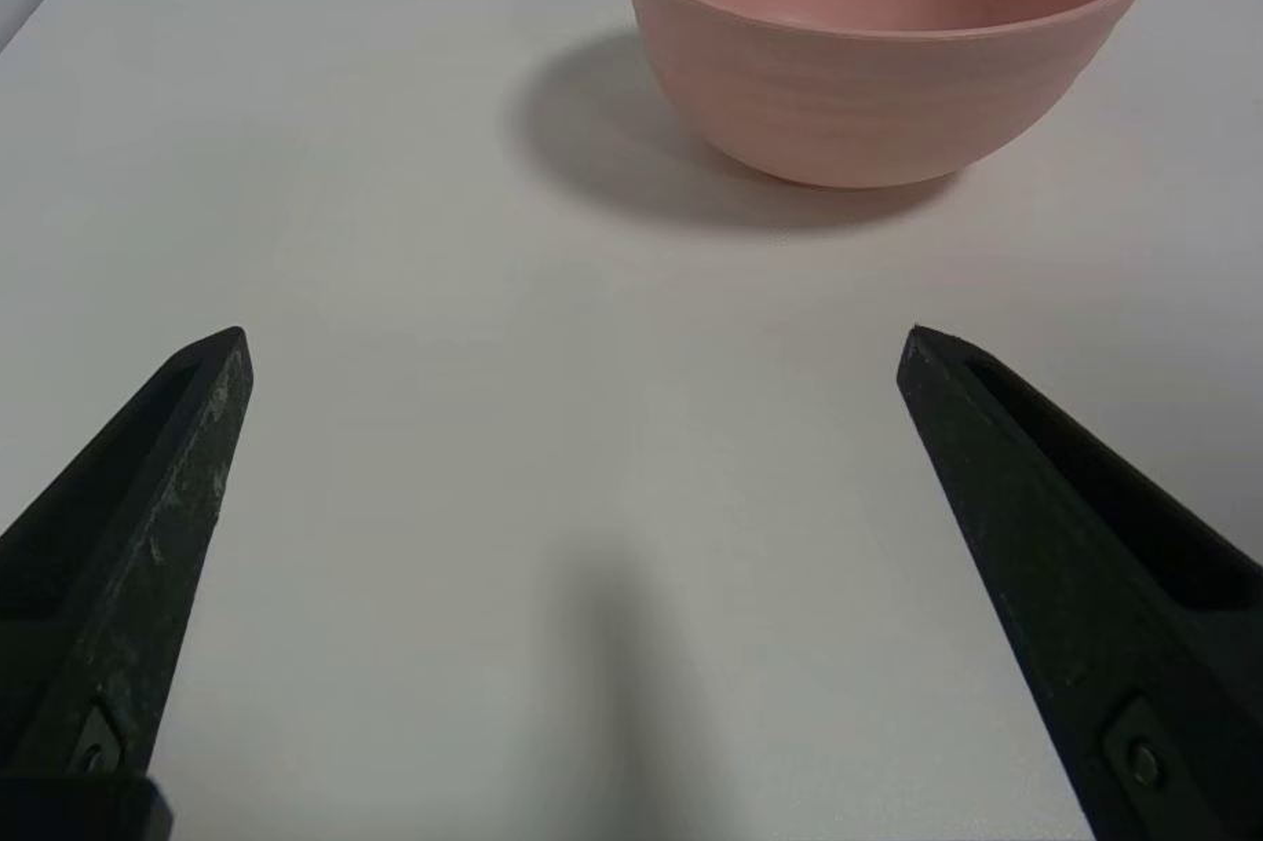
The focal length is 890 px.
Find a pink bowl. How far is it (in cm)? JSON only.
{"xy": [879, 8], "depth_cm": 32.6}
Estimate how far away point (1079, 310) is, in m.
0.24
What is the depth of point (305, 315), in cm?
27.1
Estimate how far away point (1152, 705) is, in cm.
7.4
